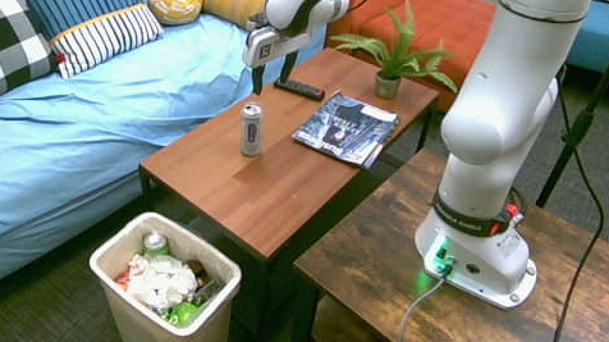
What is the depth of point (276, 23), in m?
0.937
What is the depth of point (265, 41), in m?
1.078
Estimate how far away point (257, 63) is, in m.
1.101
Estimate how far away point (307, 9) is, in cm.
89.9
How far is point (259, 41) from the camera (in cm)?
106.4
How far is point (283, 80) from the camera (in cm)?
124.0
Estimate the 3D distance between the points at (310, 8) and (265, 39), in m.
0.191
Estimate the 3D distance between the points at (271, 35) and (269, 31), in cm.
1.1
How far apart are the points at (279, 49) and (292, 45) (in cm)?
4.2
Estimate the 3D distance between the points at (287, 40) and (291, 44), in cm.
2.0
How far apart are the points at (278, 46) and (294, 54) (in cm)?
8.9
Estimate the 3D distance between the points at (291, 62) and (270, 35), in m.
0.143
